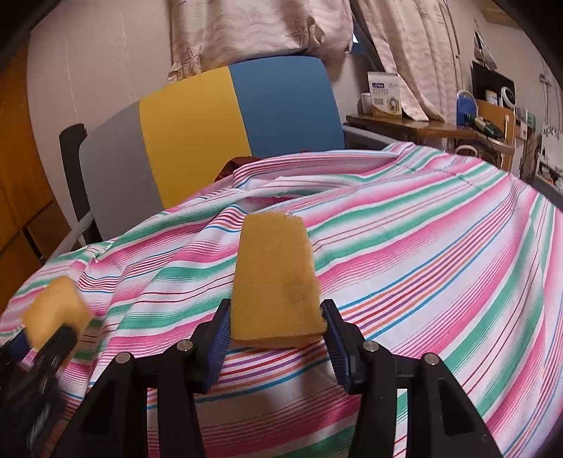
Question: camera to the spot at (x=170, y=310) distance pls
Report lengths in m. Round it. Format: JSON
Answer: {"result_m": 0.17}

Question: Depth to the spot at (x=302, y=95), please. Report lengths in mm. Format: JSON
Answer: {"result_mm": 656}

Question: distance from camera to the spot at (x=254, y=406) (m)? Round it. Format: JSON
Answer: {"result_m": 0.10}

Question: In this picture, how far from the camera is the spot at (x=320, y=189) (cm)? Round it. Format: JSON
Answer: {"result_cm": 33}

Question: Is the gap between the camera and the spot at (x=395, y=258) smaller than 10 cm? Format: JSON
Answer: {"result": false}

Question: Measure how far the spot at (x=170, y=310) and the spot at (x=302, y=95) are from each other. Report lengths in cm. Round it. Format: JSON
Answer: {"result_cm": 81}

